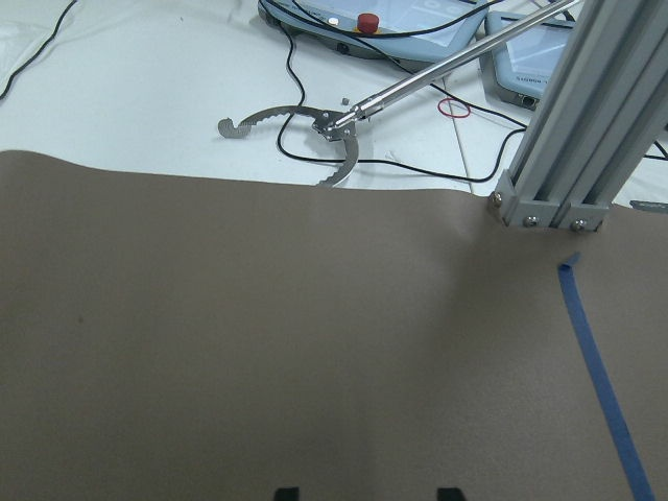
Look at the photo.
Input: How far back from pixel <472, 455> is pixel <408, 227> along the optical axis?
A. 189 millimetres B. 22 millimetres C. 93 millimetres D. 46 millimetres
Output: C. 93 millimetres
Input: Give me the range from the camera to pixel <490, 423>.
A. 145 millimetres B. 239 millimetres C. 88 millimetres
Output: B. 239 millimetres
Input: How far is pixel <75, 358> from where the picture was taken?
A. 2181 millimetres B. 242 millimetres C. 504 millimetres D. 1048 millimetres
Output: B. 242 millimetres
